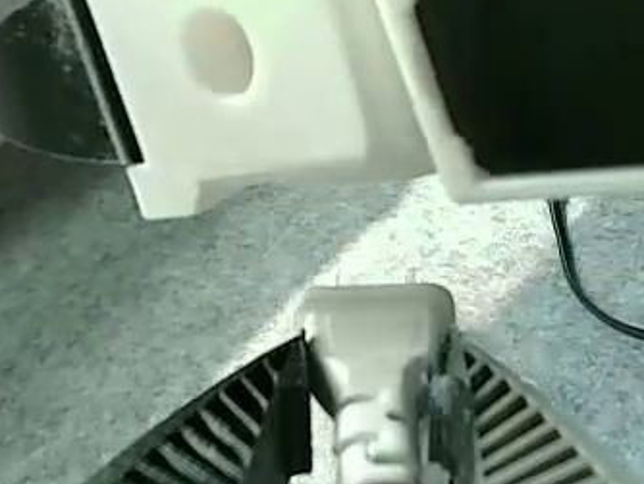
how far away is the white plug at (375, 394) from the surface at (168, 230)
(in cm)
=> about 32.9 cm
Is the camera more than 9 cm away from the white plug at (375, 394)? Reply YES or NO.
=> YES
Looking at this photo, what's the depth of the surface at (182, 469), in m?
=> about 0.101 m
